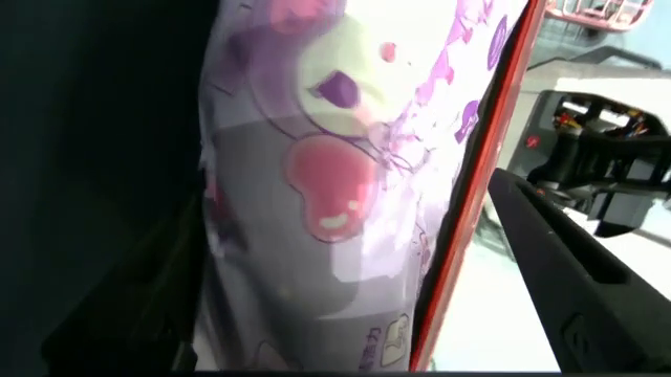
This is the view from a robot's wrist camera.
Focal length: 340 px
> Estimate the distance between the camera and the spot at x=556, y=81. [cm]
82.5
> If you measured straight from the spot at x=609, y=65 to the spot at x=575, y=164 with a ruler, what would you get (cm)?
24.2
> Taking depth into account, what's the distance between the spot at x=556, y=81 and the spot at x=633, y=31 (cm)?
22.4
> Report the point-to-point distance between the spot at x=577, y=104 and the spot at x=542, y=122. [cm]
9.3
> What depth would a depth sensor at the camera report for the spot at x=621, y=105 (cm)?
80.4
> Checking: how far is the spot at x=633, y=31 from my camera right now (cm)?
83.2
